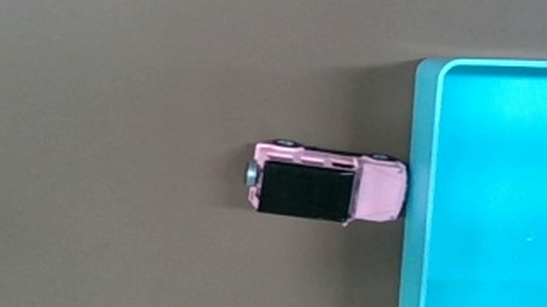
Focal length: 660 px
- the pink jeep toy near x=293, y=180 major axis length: 12.9 cm
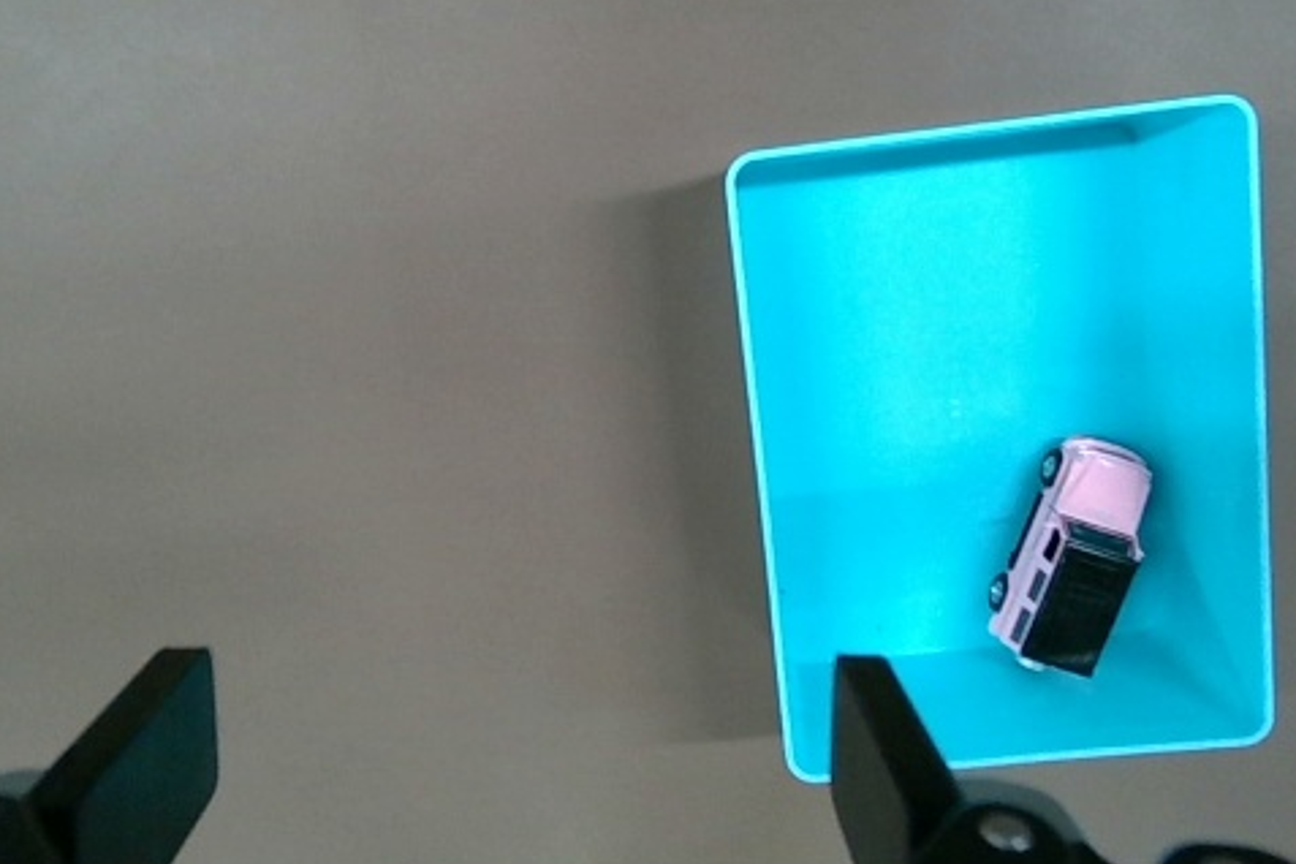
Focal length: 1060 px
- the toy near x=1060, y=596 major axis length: 12.7 cm
